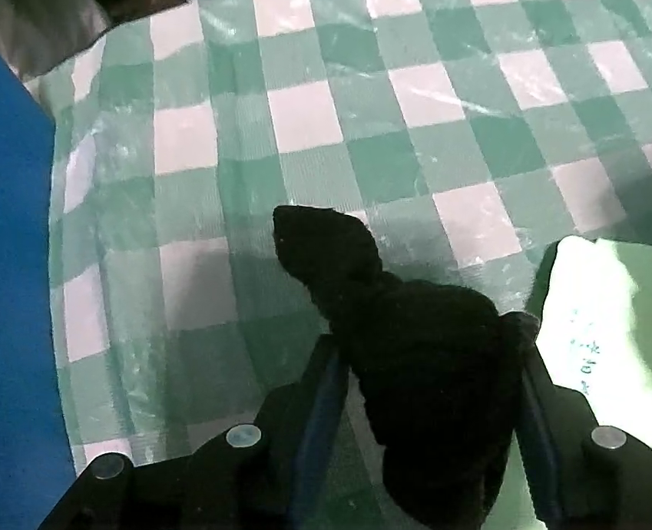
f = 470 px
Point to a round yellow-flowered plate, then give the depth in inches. No round yellow-flowered plate in view, so I can't say.
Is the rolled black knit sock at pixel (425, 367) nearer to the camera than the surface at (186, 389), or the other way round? The rolled black knit sock at pixel (425, 367).
